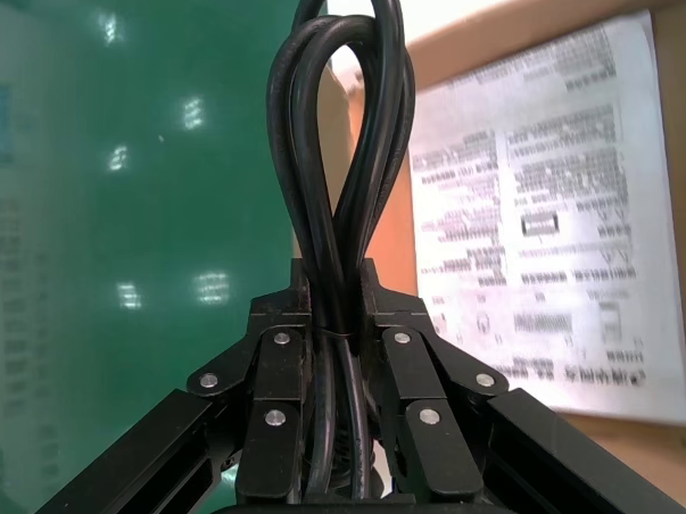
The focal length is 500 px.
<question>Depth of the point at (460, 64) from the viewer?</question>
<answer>It's about 32.3 centimeters away.</answer>
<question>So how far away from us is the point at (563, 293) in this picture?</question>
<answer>About 28.9 centimeters.</answer>
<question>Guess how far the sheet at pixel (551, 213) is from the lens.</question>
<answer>I'd say 29.6 centimeters.</answer>
